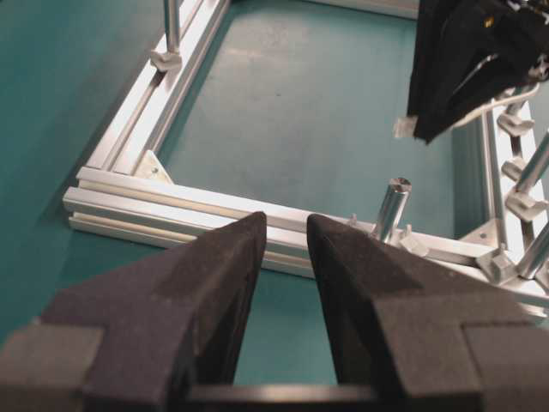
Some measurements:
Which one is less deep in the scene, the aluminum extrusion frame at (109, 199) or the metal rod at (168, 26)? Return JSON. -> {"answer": "aluminum extrusion frame"}
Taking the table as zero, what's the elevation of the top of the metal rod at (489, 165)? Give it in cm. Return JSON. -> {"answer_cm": 2.0}
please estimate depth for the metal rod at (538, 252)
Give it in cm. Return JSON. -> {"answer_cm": 30.8}
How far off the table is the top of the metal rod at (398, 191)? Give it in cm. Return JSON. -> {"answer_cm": 8.2}
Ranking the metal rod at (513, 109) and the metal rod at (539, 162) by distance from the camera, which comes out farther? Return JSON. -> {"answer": "metal rod at (513, 109)"}
